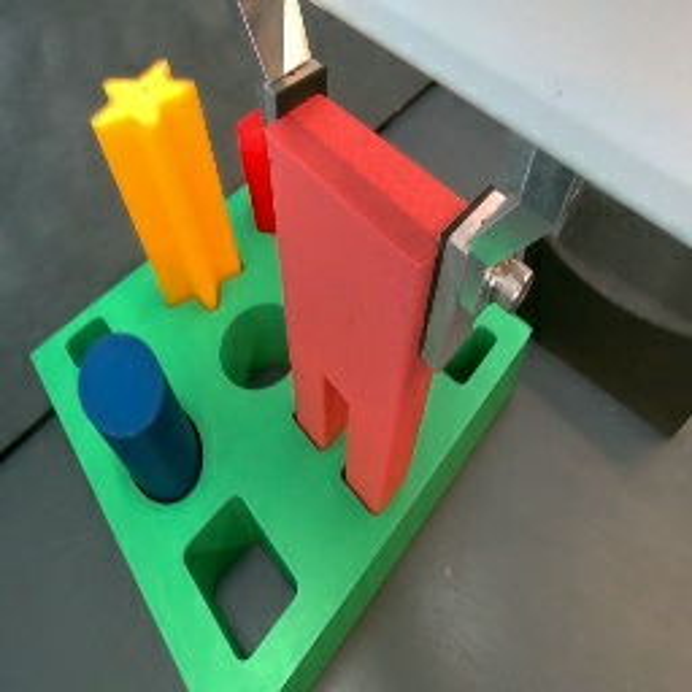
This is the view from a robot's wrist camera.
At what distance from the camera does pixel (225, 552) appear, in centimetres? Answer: Roughly 24.0 centimetres.
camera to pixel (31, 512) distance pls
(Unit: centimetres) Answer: Looks like 27.6 centimetres.
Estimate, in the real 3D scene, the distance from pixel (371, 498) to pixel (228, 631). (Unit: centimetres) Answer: Somewhere around 9.3 centimetres.
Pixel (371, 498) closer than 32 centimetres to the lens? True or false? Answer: True.
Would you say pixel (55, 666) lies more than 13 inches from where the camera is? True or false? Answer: False.
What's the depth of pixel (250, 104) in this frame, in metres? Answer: Roughly 0.382 metres from the viewpoint.
